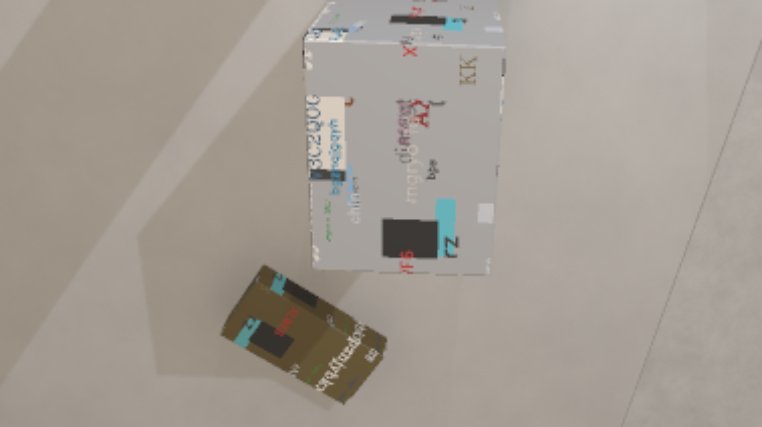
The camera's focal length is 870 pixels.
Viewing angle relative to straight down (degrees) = 24°
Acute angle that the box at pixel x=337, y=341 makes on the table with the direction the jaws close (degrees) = 36°
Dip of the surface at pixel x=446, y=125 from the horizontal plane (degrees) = 0°
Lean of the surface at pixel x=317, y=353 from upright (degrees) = 90°
